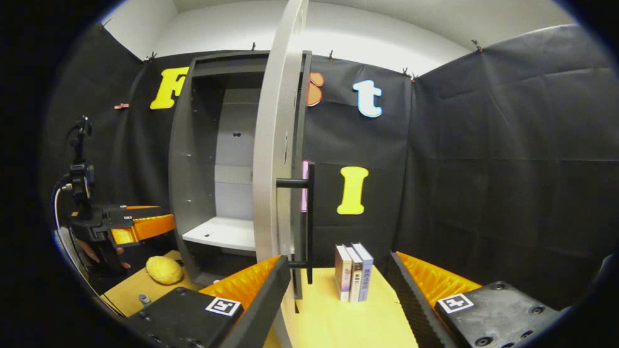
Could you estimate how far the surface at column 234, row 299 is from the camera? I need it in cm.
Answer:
Approximately 8.4 centimetres.
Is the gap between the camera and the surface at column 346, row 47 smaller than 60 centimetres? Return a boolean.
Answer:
False
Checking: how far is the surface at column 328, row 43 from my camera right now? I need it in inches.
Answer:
Approximately 45.6 inches.
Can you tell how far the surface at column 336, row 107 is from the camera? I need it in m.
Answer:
Approximately 1.025 metres.
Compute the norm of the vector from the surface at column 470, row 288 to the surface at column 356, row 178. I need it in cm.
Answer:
Approximately 99.6 centimetres.
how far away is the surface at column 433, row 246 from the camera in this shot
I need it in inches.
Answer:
Approximately 31.5 inches.
